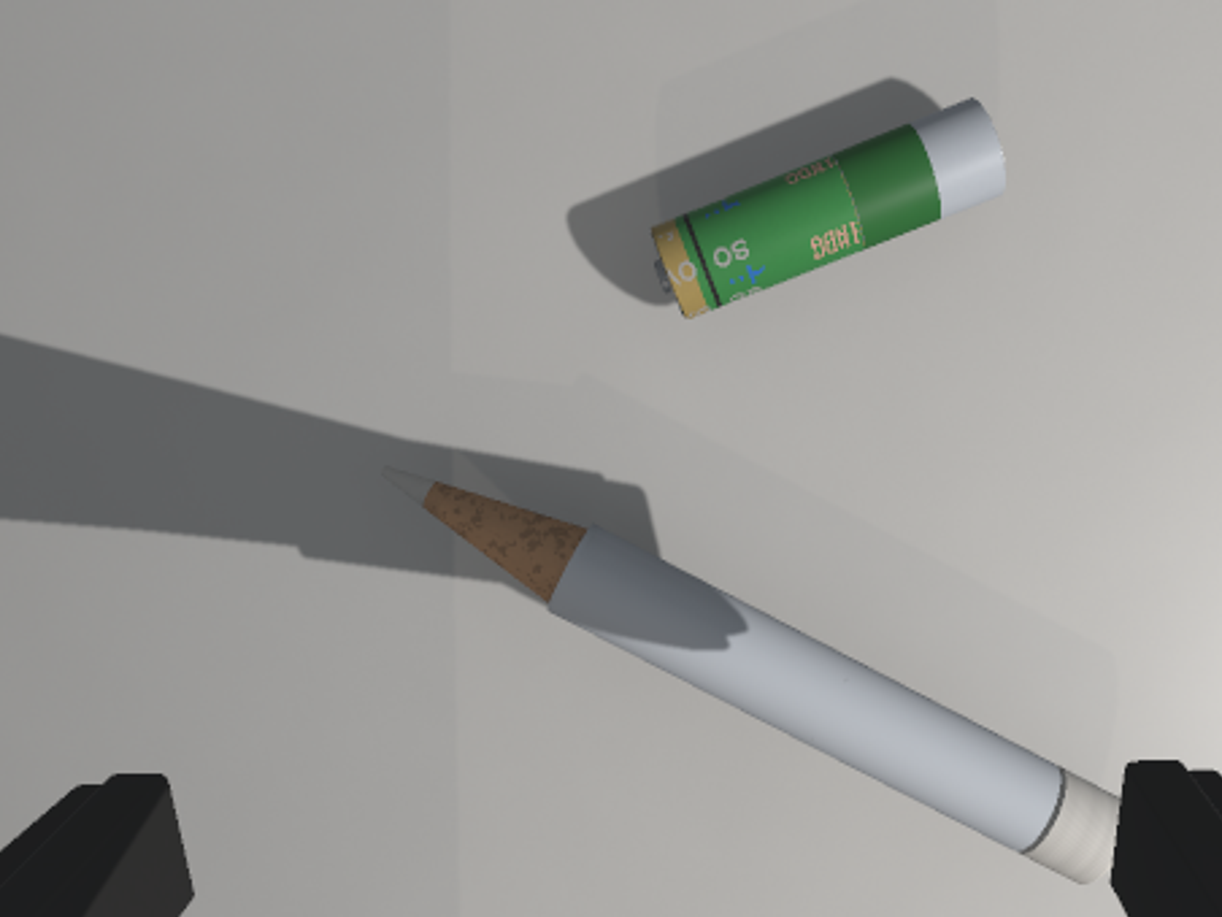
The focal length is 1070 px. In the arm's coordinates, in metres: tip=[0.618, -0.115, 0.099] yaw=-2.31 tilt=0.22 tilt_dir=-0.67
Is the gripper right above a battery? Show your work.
Battery: at (831, 209)
Spot straight below the gripper: (687, 679)
Error right in the image ≈ 0.022 m
Error up in the image ≈ 0.072 m
Image right, in the arm's axes = (cos(yaw), sin(yaw)) = (cos(-2.31), sin(-2.31)) = (-0.674, -0.739)
Image up, in the arm's axes = (-sin(yaw), cos(yaw)) = (0.739, -0.674)
Move = error right × image right + error up × image up = 0.022 × (-0.674, -0.739) + 0.072 × (0.739, -0.674) = (0.038, -0.065) m
Goal = tip + move = (0.618, -0.115) + (0.038, -0.065) = (0.656, -0.180) m
Distance to move = √(0.038² + (-0.065)²) = 0.075 m
Lined up (within 0.02 m)? 0.075 ≥ 0.02, so no
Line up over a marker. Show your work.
Marker: at (790, 680)
Spot straight below the gripper: (687, 679)
Error right in the image ≈ 0.016 m
Error up in the image ≈ 0.004 m
Image right, in the arm's axes = (cos(yaw), sin(yaw)) = (cos(-2.31), sin(-2.31)) = (-0.674, -0.739)
Image up, in the arm's axes = (-sin(yaw), cos(yaw)) = (0.739, -0.674)
Move = error right × image right + error up × image up = 0.016 × (-0.674, -0.739) + 0.004 × (0.739, -0.674) = (-0.008, -0.015) m
Goal = tip + move = (0.618, -0.115) + (-0.008, -0.015) = (0.610, -0.130) m
Distance to move = √((-0.008)² + (-0.015)²) = 0.017 m
Already lined up (within 0.02 m)? 0.017 < 0.02, so yes
